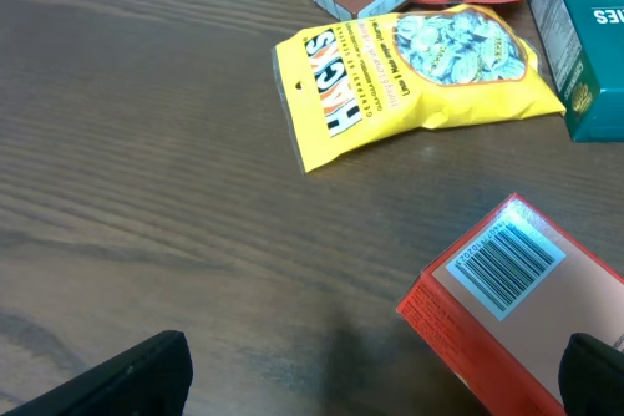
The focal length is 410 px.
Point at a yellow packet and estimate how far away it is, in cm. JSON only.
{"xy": [389, 74], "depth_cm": 23.8}
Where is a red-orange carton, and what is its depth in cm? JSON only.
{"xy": [516, 290], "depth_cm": 15.4}
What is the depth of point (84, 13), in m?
0.322
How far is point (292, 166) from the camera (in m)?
0.238
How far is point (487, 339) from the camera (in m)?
0.147
